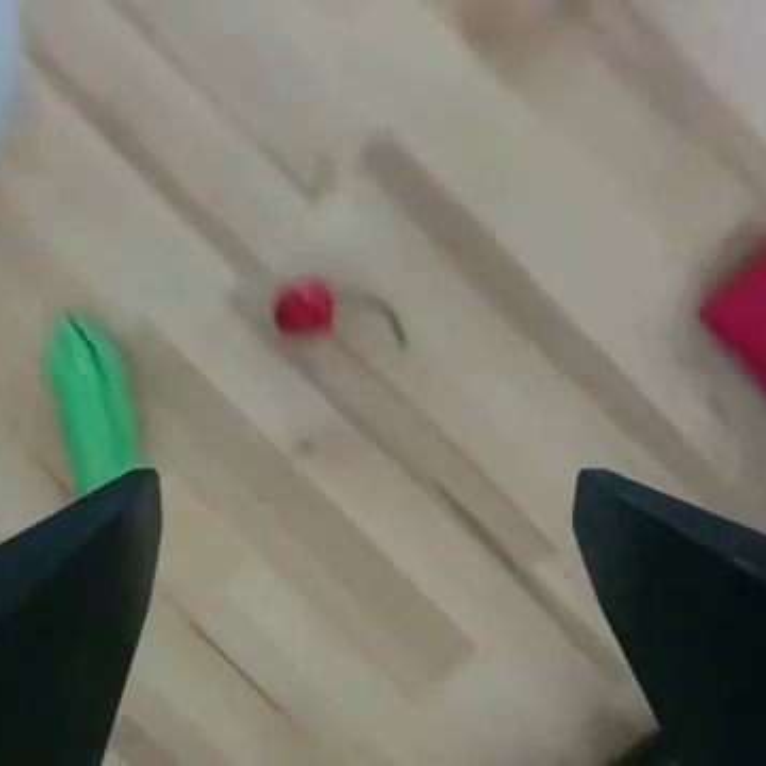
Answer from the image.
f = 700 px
How far is the red berry laterally from where the fingertips are in m?
0.018 m left, more or less.

Teleop check — nudging the hand 0.3 m forward, would it still be short of the red berry? Answer yes or no.
no

